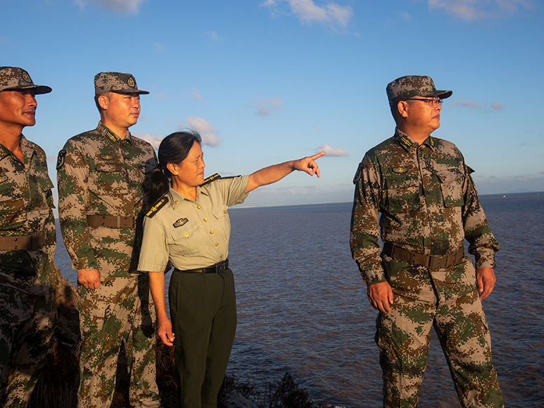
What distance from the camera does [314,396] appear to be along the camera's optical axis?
23.9 feet

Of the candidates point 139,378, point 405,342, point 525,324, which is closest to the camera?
point 405,342

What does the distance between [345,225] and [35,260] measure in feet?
156

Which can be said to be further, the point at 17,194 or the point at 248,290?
the point at 248,290

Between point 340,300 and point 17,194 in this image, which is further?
point 340,300

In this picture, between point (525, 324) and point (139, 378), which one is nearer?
point (139, 378)

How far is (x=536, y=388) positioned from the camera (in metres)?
6.97

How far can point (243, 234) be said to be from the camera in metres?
45.1

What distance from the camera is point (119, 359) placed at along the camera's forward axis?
7256mm

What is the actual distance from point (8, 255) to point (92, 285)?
28.8 inches

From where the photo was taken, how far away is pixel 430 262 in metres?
3.73

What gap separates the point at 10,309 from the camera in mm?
3546

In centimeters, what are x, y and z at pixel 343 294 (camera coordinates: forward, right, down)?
(1439, 228, 288)

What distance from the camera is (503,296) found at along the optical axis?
12.9 metres

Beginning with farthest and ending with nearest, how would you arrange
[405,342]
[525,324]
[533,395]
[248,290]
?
1. [248,290]
2. [525,324]
3. [533,395]
4. [405,342]

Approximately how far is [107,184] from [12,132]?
2.89 feet

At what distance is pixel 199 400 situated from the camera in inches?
139

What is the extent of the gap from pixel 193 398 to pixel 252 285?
1335 centimetres

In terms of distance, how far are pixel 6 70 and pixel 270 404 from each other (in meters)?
4.93

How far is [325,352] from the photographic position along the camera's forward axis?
930 cm

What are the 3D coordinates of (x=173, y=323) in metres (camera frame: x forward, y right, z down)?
(3.57, -0.77, 0.94)

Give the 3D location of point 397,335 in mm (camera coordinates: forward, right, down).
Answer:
(3755, 1049, 1097)

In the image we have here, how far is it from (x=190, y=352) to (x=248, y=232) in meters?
44.8
